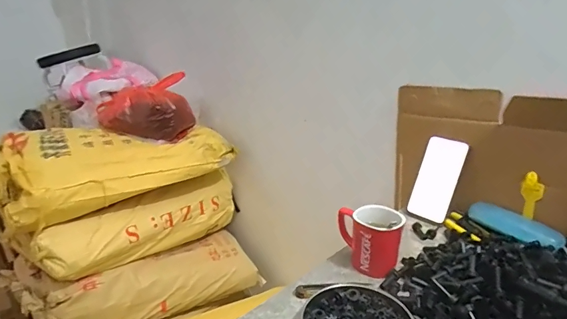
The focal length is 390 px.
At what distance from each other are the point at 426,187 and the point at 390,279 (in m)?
0.275

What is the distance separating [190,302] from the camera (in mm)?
1218

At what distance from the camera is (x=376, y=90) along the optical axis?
1412mm

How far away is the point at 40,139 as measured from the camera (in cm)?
108.8

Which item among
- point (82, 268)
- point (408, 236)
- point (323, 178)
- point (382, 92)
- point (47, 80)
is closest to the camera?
point (408, 236)

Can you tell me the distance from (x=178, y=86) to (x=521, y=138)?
3.419ft

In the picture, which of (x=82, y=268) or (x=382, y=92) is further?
(x=382, y=92)

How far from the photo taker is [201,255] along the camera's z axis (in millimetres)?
1292

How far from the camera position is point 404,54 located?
1.365 metres

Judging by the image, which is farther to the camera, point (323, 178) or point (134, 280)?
point (323, 178)

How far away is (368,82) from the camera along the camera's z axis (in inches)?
54.78

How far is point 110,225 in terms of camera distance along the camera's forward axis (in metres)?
1.084

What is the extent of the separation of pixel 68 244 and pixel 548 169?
108.6 centimetres

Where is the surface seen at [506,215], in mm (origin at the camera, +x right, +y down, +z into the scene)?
(421, 106, 742)

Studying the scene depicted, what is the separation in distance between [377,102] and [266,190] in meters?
0.593

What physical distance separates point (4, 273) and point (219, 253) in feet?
2.340

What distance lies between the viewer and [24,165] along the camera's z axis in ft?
3.336

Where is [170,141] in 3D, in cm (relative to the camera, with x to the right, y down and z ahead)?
(-36.5, -5.8, 124.0)

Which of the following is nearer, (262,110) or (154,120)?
(154,120)

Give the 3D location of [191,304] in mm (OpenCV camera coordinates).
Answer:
(-292, 459, 1223)

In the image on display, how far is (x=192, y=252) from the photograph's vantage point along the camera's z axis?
1.289 meters

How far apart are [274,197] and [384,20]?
2.707 ft

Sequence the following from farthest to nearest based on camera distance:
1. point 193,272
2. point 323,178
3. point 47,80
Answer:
point 47,80, point 323,178, point 193,272
